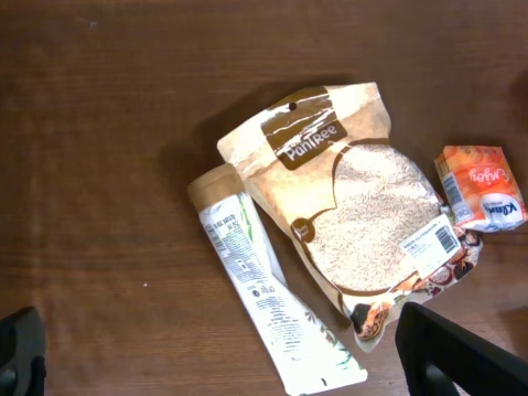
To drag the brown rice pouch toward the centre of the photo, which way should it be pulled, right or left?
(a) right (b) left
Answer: b
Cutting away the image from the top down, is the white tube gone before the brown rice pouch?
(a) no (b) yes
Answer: a
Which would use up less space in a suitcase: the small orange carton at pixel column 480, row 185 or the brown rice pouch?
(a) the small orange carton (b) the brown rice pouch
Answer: a
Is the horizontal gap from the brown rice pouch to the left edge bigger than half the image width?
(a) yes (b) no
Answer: a
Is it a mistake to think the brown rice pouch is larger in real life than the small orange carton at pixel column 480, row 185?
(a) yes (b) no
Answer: b
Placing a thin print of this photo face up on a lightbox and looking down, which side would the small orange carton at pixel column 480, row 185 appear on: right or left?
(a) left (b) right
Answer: b
